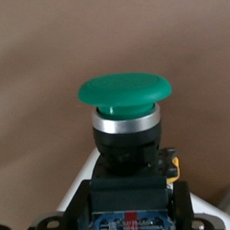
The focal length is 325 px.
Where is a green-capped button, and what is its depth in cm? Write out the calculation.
Location: (125, 92)
Edge pixels: (78, 95), (168, 95)
Apparent span = 168 - 78 = 90 px
Physical span: about 3.7 cm
Depth = focal length * physical span / apparent span = 325 * 3.7 / 90 = 13.4 cm
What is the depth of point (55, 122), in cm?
42.0
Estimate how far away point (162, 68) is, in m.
0.391
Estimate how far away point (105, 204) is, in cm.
13.7
